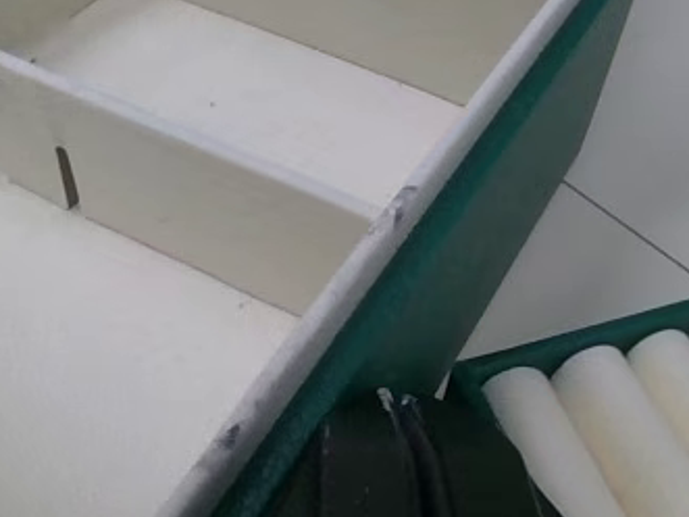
How far away does the point at <294, 7> sit from the point where this was shot?
[A] 33 centimeters [B] 23 centimeters
-> [B] 23 centimeters
Looking at this photo, is the point at <238, 28> farther from the camera than the point at <638, 207>?
[A] No [B] Yes
-> [B] Yes
Distance of the point at <63, 7> from the lens?
[A] 23 centimeters [B] 48 centimeters
-> [A] 23 centimeters
